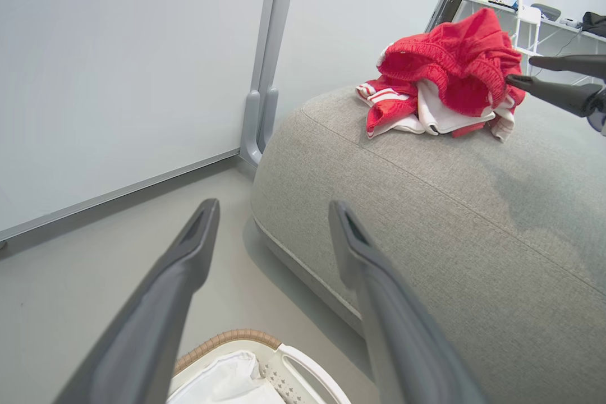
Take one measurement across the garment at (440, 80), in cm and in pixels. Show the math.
Real size ~ 12.9 cm
Edges: (440, 132), (442, 23)
Size in the image = sqrt((442 - 440)**2 + (132 - 23)**2) = 109 px
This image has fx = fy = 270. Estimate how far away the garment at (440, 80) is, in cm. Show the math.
Distance from the camera = focal length * real size / size in the image = 270 * 12.9 / 109 = 32.0 cm
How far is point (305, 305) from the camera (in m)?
0.514
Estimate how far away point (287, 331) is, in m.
0.471
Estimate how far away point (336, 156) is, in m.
0.360
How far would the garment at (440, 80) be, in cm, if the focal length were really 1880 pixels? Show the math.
Distance from the camera = focal length * real size / size in the image = 1880 * 12.9 / 109 = 222.5 cm
